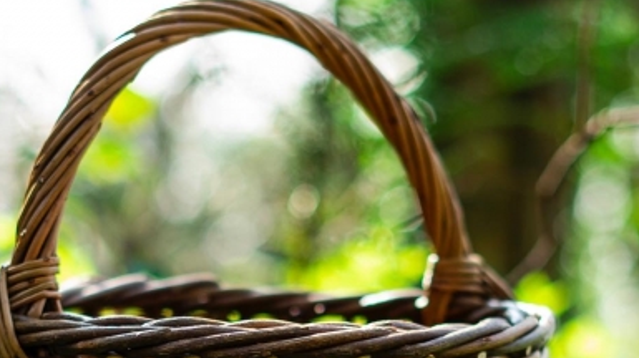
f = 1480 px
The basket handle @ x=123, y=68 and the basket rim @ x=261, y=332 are eighteen centimetres apart.
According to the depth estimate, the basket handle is eighty-one centimetres from the camera.
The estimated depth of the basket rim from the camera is seventy-five centimetres.
